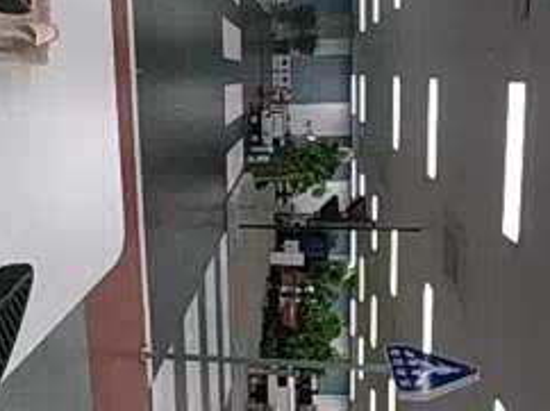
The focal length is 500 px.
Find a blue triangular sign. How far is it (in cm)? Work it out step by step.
Location: (430, 375)
Opposite edges: (392, 373), (478, 373)
Size in the image = 478 - 392 = 86 px
Physical size ≈ 49.1 cm
Depth = focal length * physical size / size in the image = 500 * 49.1 / 86 = 285.5 cm
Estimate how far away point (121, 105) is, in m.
3.02
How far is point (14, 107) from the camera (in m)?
0.40
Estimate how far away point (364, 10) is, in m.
11.83
